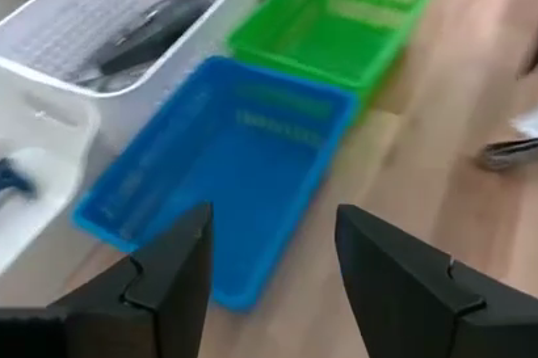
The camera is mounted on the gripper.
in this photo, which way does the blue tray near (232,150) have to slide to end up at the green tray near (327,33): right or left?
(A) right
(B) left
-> (A) right
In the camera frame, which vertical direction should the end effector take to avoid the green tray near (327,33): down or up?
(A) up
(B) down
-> (B) down
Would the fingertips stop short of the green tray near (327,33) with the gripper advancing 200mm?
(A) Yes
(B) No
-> (A) Yes
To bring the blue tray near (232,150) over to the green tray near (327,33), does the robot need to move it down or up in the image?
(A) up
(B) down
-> (A) up
